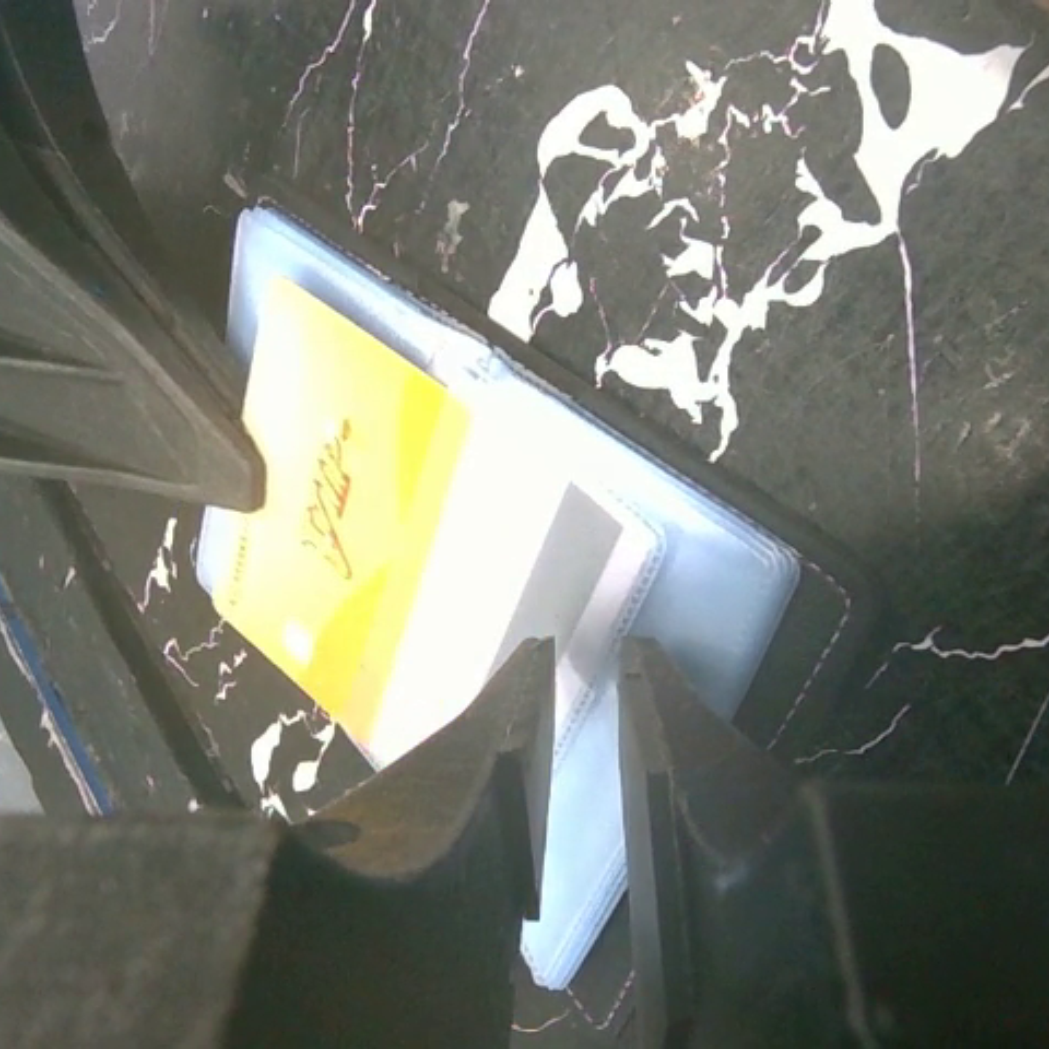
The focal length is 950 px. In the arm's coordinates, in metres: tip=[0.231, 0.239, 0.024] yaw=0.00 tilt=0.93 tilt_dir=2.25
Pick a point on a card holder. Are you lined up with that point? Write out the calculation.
Card holder: at (706, 586)
Where the gripper would land if lowered straight down: (602, 648)
Offset right in the image ≈ 0.018 m
Offset up in the image ≈ 0.013 m
Image right, in the arm's axes = (cos(yaw), sin(yaw)) = (cos(0.00), sin(0.00)) = (1.000, 0.000)
Image up, in the arm's axes = (-sin(yaw), cos(yaw)) = (0.000, 1.000)
Move = offset right * image right + offset up * image up = 0.018 * (1.000, 0.000) + 0.013 * (0.000, 1.000) = (0.018, 0.013) m
Goal = tip + move = (0.231, 0.239) + (0.018, 0.013) = (0.249, 0.252) m
Length of the move = sqrt(0.018^2 + 0.013^2) = 0.022 m
Lined up (within 0.02 m)? 0.022 >= 0.02, so no
